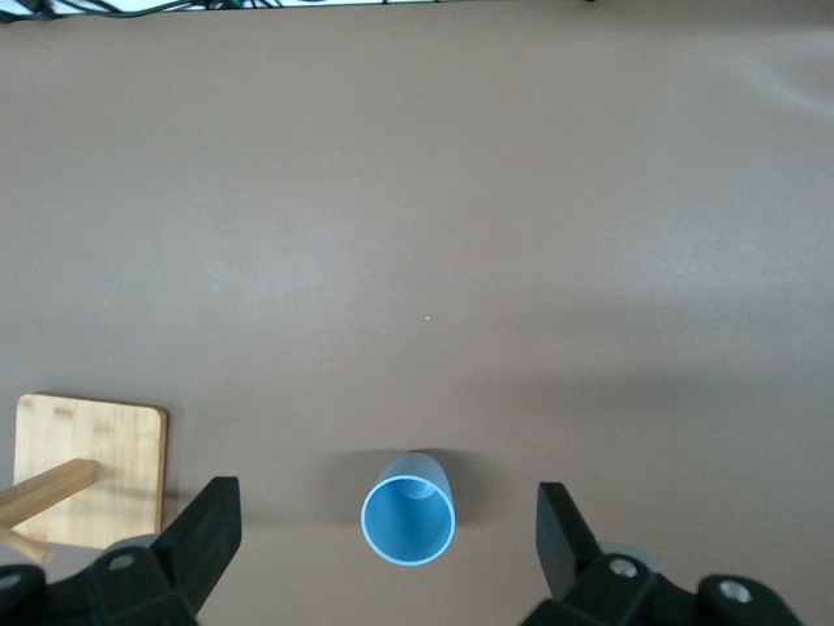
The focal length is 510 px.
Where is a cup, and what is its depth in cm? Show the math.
Location: (408, 519)
Edges: (408, 453), (408, 565)
Size in pixels = 565 - 453 = 112 px
Real size ≈ 10.3 cm
Depth = focal length * real size / size in pixels = 510 * 10.3 / 112 = 46.9 cm
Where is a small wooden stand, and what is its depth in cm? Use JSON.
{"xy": [91, 468], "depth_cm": 53.1}
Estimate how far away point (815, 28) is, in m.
0.48
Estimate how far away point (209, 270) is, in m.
0.53
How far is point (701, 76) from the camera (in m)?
0.49
